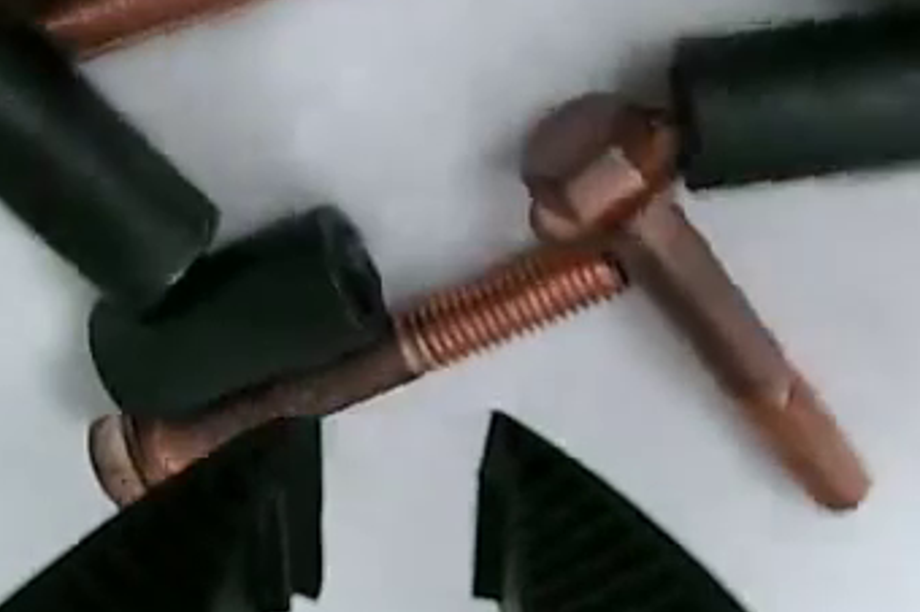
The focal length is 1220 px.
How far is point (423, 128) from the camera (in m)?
0.155
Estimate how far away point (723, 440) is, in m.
0.180
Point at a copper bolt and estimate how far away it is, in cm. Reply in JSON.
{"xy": [553, 282], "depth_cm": 15.5}
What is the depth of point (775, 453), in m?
0.176
